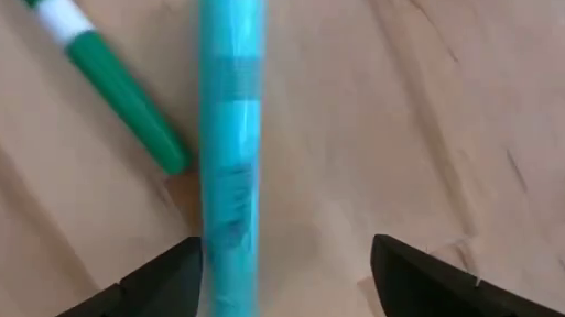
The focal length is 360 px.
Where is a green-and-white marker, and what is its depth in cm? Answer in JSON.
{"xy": [113, 84], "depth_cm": 10.5}
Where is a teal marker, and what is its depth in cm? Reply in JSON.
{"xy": [232, 178], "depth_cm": 10.3}
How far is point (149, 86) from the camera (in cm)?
11.2
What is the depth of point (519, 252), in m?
0.12
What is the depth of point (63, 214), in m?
0.12
